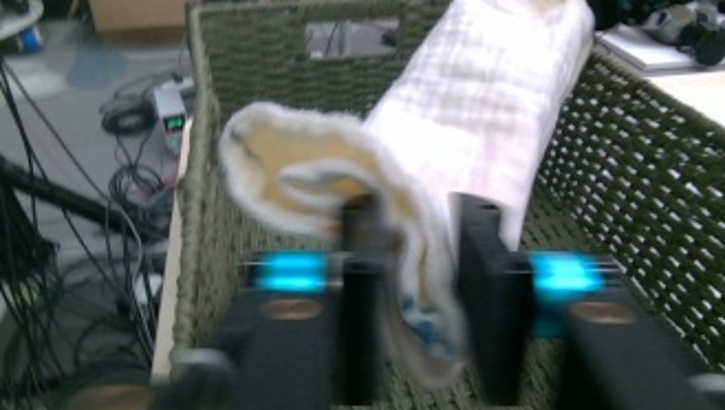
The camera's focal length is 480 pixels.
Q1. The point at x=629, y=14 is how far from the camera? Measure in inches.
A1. The depth is 9.4 inches.

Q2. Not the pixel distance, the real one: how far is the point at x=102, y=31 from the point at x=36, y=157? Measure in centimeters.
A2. Around 99.8 centimeters, point to point.

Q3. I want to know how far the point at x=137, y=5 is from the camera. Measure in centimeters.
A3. Somewhere near 223.4 centimeters.

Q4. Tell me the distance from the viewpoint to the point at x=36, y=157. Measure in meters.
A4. Around 1.603 meters.

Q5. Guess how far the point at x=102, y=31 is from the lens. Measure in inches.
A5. Approximately 91.3 inches.

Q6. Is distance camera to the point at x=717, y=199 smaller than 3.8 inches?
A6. no

